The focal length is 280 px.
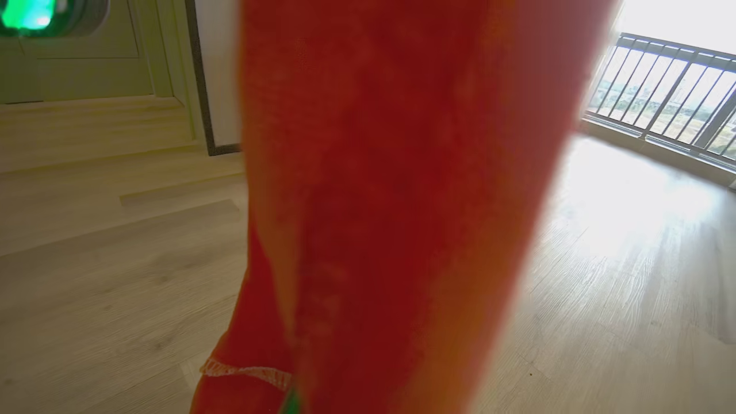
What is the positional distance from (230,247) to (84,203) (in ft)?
1.864

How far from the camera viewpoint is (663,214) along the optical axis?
1.524 m

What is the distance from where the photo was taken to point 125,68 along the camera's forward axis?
1.762m

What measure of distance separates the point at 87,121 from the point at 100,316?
1442mm

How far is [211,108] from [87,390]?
1.068m

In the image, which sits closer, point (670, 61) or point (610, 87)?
point (670, 61)

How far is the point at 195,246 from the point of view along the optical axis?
0.833m

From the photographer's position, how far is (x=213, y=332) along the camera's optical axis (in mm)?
620

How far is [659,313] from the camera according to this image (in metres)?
0.872

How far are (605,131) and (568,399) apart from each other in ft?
10.542

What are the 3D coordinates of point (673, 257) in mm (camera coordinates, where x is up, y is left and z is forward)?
(-219, -1325, 1173)

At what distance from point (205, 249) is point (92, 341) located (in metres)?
0.319

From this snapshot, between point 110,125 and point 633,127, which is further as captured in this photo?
point 633,127

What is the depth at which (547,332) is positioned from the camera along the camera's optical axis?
2.476ft

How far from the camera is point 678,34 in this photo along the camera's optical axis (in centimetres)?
236.0

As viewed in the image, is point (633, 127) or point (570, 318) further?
point (633, 127)

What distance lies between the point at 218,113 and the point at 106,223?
62.6cm

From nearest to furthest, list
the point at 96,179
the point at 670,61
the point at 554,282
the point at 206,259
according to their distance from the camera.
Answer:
the point at 206,259, the point at 554,282, the point at 96,179, the point at 670,61

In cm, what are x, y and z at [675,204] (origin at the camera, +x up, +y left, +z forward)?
(1.0, -191.9, 168.8)

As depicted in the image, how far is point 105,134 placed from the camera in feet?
4.516

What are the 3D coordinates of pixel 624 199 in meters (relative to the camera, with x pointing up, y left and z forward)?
(0.039, -1.499, 1.613)

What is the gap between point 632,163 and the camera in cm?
229.9

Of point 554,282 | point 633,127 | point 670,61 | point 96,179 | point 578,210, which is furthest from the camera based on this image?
point 633,127
